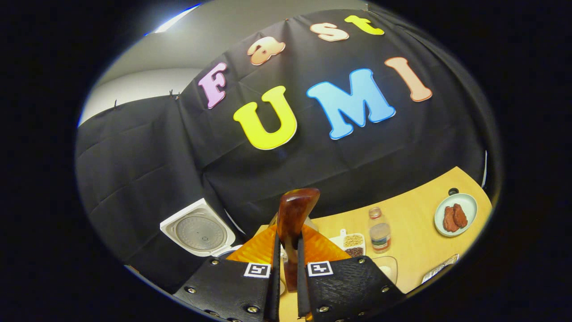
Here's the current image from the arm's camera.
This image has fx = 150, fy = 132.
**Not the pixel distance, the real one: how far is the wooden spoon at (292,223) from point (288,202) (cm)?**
2.3 centimetres

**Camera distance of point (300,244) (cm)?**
9.6 centimetres

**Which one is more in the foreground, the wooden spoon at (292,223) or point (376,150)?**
The wooden spoon at (292,223)

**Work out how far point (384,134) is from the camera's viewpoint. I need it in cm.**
52.7 centimetres

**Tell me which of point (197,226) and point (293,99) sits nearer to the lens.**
Point (197,226)

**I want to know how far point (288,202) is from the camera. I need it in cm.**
9.2 centimetres

